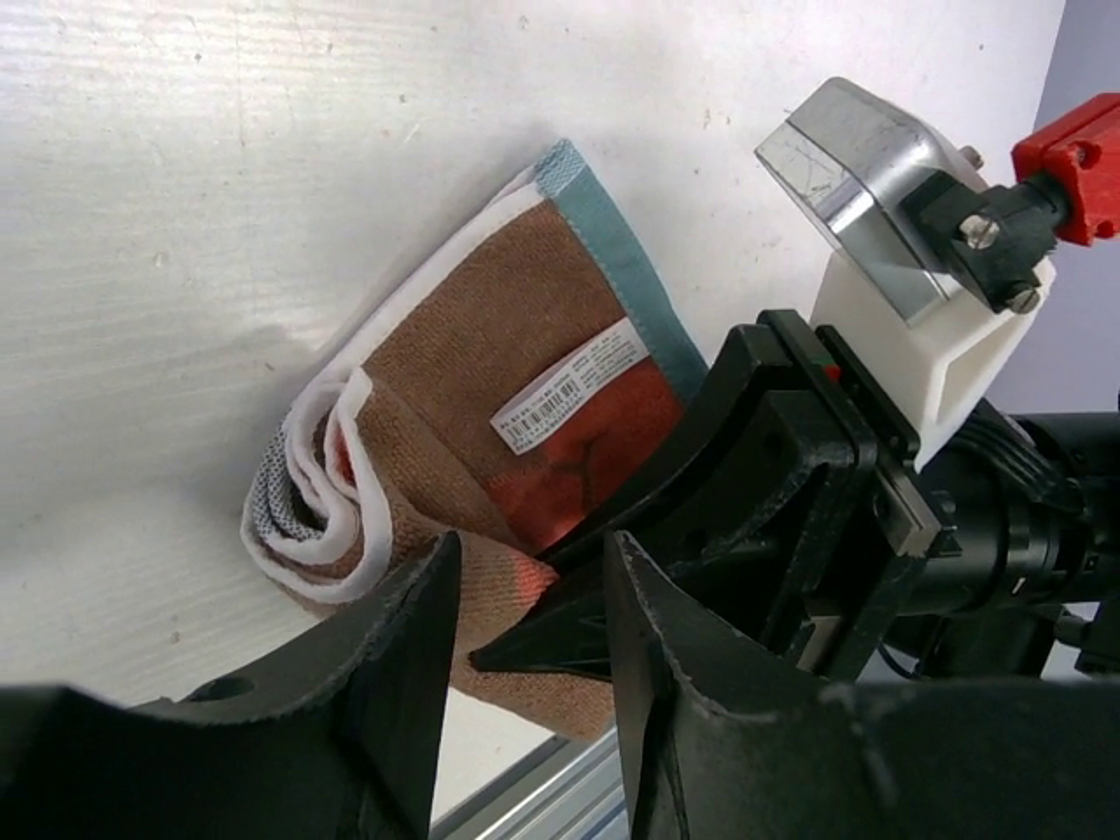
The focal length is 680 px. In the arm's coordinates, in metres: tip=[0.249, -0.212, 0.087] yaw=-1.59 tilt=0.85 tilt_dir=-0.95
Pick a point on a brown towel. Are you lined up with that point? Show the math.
Brown towel: pixel (510, 335)
Where the gripper would land if lowered straight down: (402, 460)
Gap right in the picture ≈ 0.049 m
Gap up in the picture ≈ 0.025 m
Picture right, in the arm's axes = (cos(yaw), sin(yaw)) = (cos(-1.59), sin(-1.59)) = (-0.019, -1.000)
Picture up, in the arm's axes = (-sin(yaw), cos(yaw)) = (1.000, -0.019)
Move = gap right × picture right + gap up × picture up = 0.049 × (-0.019, -1.000) + 0.025 × (1.000, -0.019) = (0.024, -0.049) m
Target = tip + move = (0.249, -0.212) + (0.024, -0.049) = (0.273, -0.261) m
Distance to move = √(0.024² + (-0.049)²) = 0.055 m
Lined up (within 0.02 m)? 0.055 ≥ 0.02, so no
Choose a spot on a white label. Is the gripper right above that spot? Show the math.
White label: pixel (569, 387)
Where the gripper would land if lowered straight down: (402, 460)
Gap right in the picture ≈ 0.066 m
Gap up in the picture ≈ 0.005 m
Picture right, in the arm's axes = (cos(yaw), sin(yaw)) = (cos(-1.59), sin(-1.59)) = (-0.019, -1.000)
Picture up, in the arm's axes = (-sin(yaw), cos(yaw)) = (1.000, -0.019)
Move = gap right × picture right + gap up × picture up = 0.066 × (-0.019, -1.000) + 0.005 × (1.000, -0.019) = (0.004, -0.066) m
Target = tip + move = (0.249, -0.212) + (0.004, -0.066) = (0.253, -0.278) m
Distance to move = √(0.004² + (-0.066)²) = 0.066 m
Lined up (within 0.02 m)? 0.066 ≥ 0.02, so no
